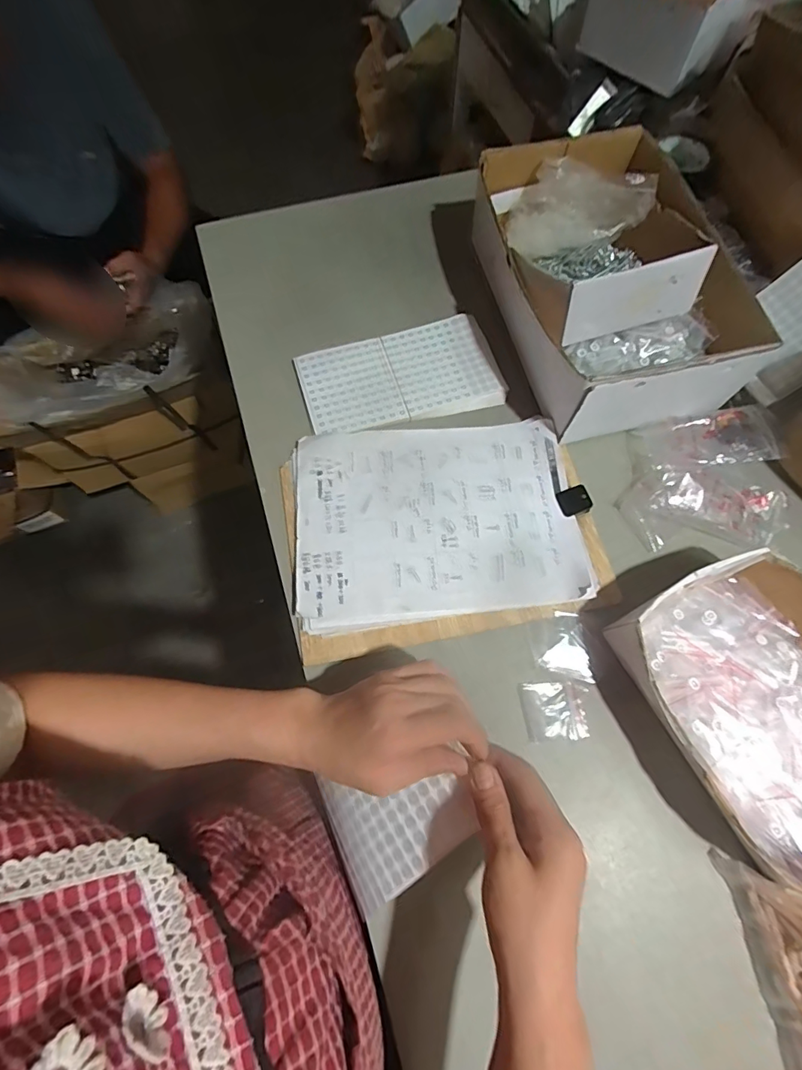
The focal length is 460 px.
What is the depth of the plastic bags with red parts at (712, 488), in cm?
50.1
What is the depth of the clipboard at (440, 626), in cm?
48.6
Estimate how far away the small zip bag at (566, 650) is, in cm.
44.8
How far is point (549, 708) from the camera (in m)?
0.429
